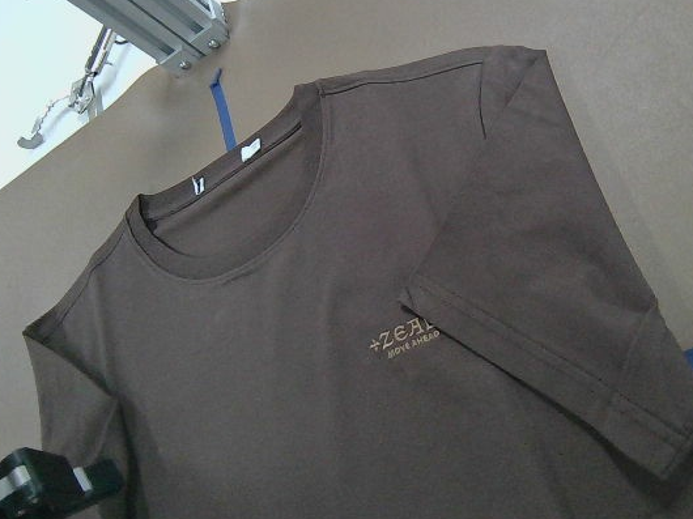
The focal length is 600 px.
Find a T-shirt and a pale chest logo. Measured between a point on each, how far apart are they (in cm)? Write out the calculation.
T-shirt: pixel (382, 331), depth ~ 37.4 cm
Pale chest logo: pixel (413, 332), depth ~ 36.4 cm
Difference in the image plane ~ 1.9 cm
Depth difference = 37.4 - 36.4 = 1.0 cm
Total distance = sqrt(difference in the image plane**2 + depth difference**2) = sqrt(1.9**2 + 1.0**2) = 2.1 cm
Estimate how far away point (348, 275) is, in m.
0.398
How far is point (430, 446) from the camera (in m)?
0.340
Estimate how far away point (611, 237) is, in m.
0.324
